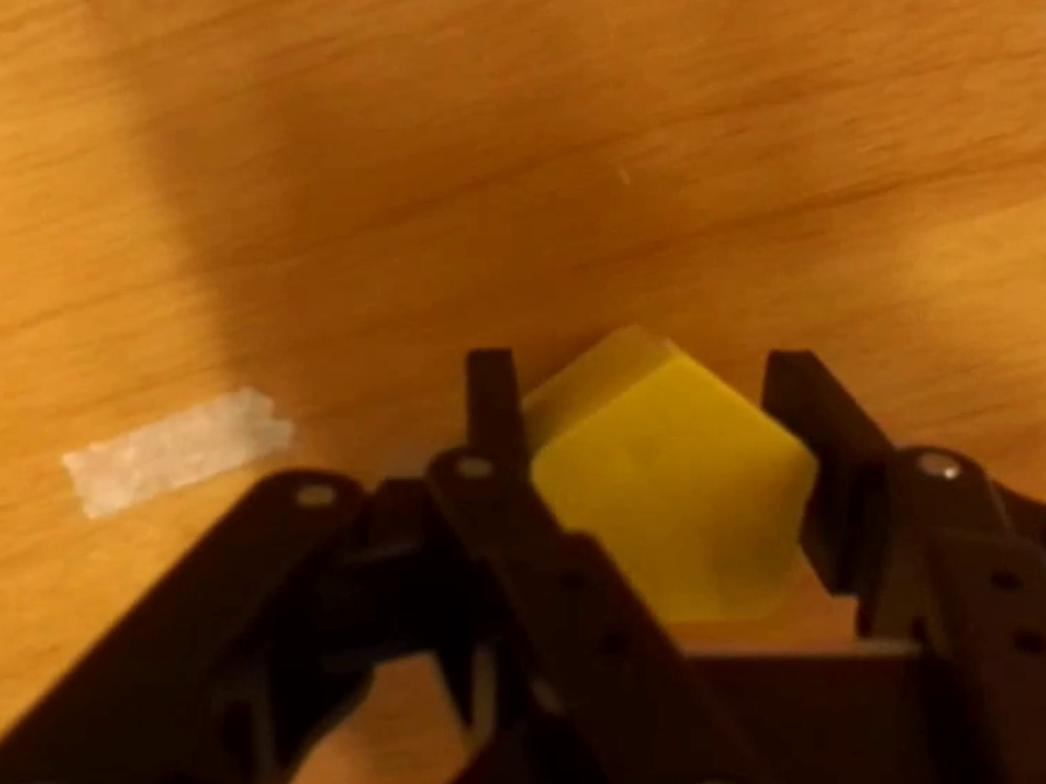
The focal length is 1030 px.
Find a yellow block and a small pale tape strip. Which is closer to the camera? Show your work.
Yellow block: pixel (674, 471), depth ≈ 14.7 cm
Small pale tape strip: pixel (207, 438), depth ≈ 18.6 cm
Compare the depths: 14.7 < 18.6
Closer to the camera: yellow block
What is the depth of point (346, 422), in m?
0.186
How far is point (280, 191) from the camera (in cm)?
18.2
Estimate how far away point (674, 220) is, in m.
0.181
